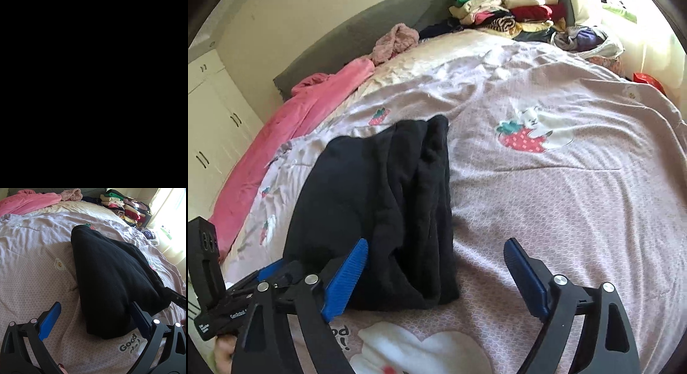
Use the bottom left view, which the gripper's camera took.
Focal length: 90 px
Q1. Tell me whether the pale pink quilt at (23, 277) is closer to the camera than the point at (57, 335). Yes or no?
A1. no

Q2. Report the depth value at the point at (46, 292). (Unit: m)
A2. roughly 0.137 m

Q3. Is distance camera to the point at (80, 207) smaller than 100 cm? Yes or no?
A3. yes

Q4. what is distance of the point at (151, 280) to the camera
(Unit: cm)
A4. roughly 15.6 cm

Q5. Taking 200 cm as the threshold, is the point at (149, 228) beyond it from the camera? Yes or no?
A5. no

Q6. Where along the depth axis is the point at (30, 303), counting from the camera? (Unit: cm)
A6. roughly 11.7 cm

